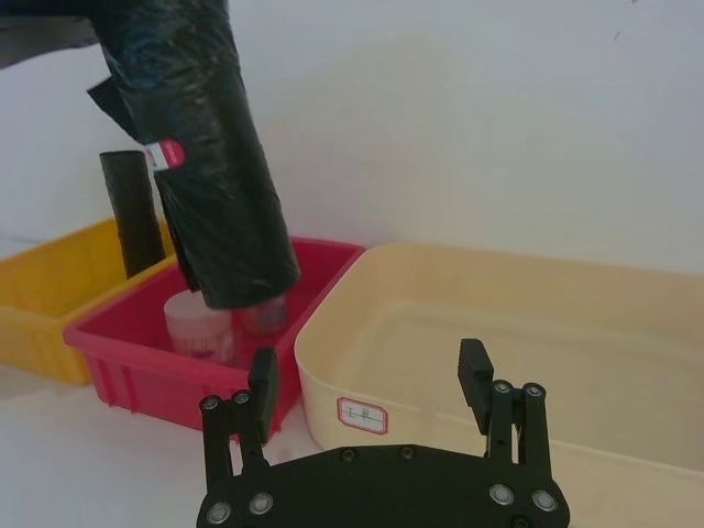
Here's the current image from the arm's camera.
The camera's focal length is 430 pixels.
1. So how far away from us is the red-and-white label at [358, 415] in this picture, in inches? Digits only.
10.2
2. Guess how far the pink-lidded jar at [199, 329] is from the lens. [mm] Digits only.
326
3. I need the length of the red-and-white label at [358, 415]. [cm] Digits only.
3.1
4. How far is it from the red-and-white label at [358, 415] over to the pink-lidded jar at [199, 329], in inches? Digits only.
5.6
